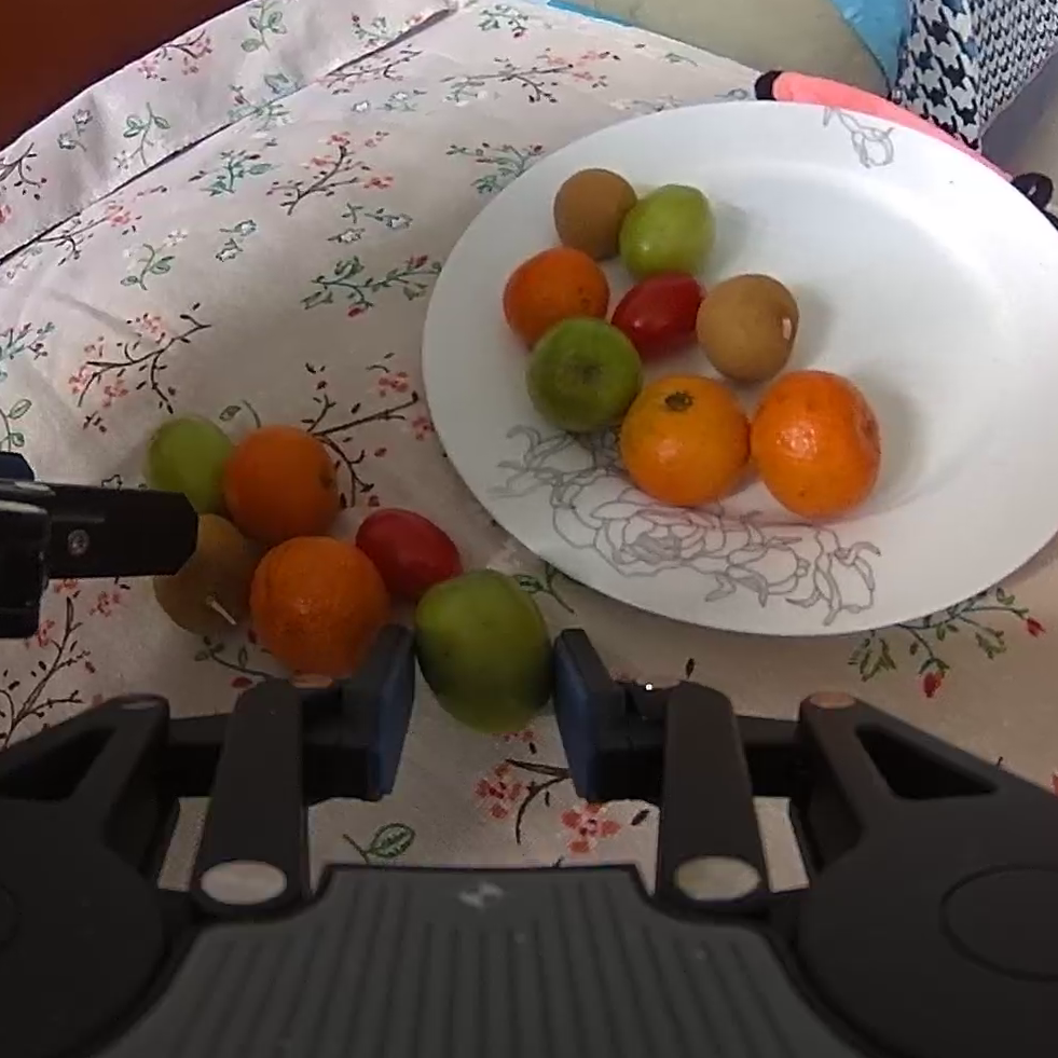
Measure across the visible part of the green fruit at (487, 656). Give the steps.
Actual size ≈ 2.9 cm
Edges: (454, 579), (518, 728)
Size in the image = √((518 - 454)² + (728 - 579)²) = 162 px
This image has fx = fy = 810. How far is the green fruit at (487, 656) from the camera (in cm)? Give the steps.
Depth = focal length × actual size / size in the image = 810 × 2.9 / 162 = 14.5 cm
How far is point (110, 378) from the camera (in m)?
0.265
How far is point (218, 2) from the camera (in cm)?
38.7
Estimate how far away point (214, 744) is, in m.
0.085
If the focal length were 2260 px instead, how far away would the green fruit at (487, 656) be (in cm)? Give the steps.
Depth = focal length × actual size / size in the image = 2260 × 2.9 / 162 = 40.5 cm
